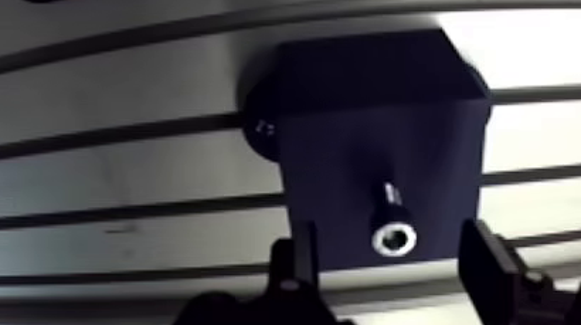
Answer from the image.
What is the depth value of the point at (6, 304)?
Roughly 348 mm.
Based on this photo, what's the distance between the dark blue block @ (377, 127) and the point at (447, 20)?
Roughly 83 mm.
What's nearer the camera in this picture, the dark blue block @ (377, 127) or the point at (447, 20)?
The dark blue block @ (377, 127).
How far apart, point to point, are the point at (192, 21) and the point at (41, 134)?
Roughly 103 mm.
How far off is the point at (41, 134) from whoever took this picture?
Roughly 268 mm.
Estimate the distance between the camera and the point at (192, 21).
Roughly 244 mm.
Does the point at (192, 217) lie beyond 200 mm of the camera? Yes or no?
Yes.
